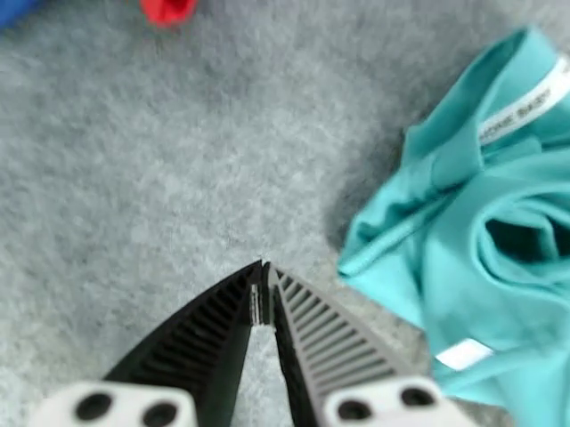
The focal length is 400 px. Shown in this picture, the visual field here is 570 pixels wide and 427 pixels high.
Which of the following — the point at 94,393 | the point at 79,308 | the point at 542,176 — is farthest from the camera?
the point at 79,308

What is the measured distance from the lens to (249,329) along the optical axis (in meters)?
0.119

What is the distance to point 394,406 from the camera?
71 millimetres

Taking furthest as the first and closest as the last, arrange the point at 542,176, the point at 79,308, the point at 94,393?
the point at 79,308, the point at 542,176, the point at 94,393

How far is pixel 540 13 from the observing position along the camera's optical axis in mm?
162

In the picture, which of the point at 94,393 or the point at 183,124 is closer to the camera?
the point at 94,393

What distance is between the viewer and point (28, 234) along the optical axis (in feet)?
0.583

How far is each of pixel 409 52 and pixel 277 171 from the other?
0.071 m

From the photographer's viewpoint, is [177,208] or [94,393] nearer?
[94,393]

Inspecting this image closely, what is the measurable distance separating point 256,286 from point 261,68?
0.091m

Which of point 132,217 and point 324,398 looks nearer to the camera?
point 324,398

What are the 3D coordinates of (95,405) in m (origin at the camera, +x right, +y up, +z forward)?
(-0.032, -0.034, 0.071)

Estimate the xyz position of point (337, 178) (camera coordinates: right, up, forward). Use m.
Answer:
(0.026, 0.014, 0.174)

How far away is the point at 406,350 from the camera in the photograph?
0.647ft

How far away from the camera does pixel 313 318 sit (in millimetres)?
101

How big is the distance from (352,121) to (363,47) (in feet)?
0.095

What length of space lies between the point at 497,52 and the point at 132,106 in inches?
5.57

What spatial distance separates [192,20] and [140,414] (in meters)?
0.144

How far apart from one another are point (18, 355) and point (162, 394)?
0.161 meters

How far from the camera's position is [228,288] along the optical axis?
11.7 cm

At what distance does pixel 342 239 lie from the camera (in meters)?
0.180

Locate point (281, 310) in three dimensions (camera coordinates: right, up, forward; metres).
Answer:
(0.001, -0.027, 0.108)

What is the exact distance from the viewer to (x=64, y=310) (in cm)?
18.6
